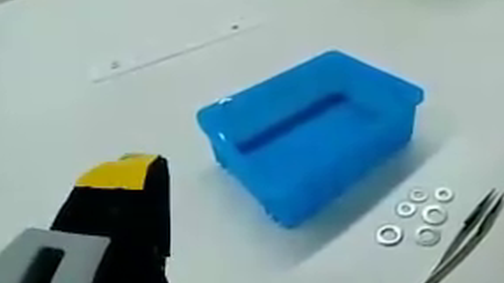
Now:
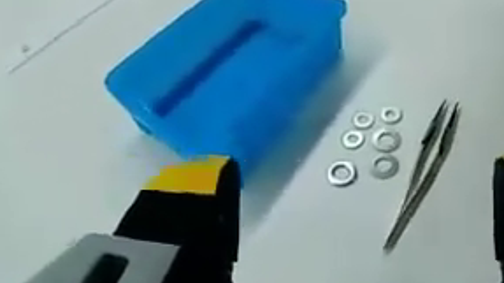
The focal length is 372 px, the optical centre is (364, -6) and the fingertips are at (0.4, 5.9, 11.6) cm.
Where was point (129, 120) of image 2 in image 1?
[209, 152]
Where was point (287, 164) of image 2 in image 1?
[342, 219]
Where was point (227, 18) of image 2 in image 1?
[315, 86]
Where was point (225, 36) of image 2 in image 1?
[311, 101]
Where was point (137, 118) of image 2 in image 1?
[218, 153]
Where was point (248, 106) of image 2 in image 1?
[320, 165]
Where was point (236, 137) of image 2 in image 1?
[302, 189]
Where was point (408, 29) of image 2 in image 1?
[475, 122]
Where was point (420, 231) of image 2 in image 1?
out of view
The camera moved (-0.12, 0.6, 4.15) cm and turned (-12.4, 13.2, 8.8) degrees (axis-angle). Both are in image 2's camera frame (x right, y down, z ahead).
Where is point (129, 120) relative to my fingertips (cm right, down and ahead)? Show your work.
Same point in image 1: (209, 152)
Lens distortion: too large to triangulate
Depth by eye ≈ 25.2 cm
Right of the camera ≈ -19.7 cm
Down from the camera ≈ 10.5 cm
Offset = (right, down, depth) − fingertips = (-19.7, 10.5, 25.2) − (0.4, 5.9, 11.6) = (-20.1, 4.6, 13.6) cm
Between the fingers? no
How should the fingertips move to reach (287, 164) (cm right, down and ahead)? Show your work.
Same point in image 1: (342, 219)
Lens distortion: too large to triangulate
Depth by eye ≈ 22.8 cm
Right of the camera ≈ -5.2 cm
Down from the camera ≈ 11.4 cm
Offset = (right, down, depth) − fingertips = (-5.2, 11.4, 22.8) − (0.4, 5.9, 11.6) = (-5.6, 5.5, 11.2) cm
Between the fingers? no
